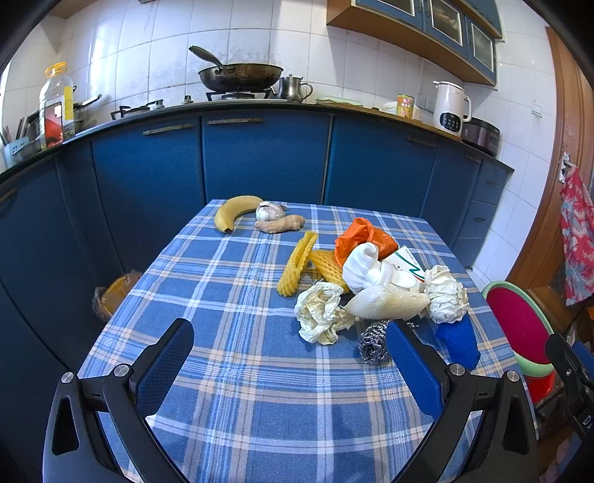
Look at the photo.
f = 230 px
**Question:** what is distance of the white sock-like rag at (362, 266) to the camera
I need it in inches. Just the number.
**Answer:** 9.1

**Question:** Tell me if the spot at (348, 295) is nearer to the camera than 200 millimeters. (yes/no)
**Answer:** no

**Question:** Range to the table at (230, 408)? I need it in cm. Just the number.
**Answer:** 15.9

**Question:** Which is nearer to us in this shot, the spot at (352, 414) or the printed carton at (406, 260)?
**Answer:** spot at (352, 414)

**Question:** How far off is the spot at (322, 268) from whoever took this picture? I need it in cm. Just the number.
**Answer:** 28.9

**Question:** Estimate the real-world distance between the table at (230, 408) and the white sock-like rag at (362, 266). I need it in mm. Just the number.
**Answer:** 188

